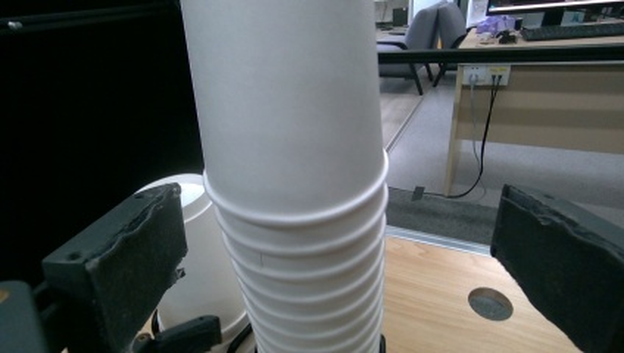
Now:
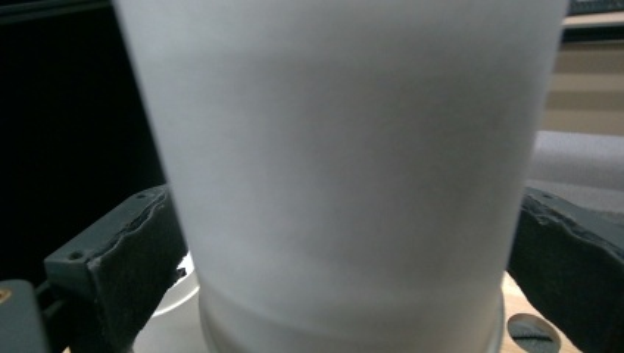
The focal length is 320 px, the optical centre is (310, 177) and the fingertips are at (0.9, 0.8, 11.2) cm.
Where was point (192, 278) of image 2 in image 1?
[206, 197]
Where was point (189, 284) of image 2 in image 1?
[204, 200]
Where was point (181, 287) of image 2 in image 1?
[198, 203]
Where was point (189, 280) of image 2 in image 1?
[203, 197]
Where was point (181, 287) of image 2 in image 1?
[198, 203]
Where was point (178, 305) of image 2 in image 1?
[196, 216]
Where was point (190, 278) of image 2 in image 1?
[205, 196]
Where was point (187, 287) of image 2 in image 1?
[203, 202]
